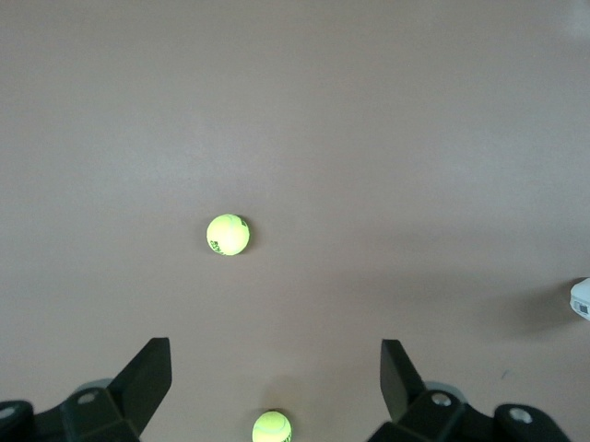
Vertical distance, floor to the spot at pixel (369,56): 0 millimetres.
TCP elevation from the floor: 455 millimetres.
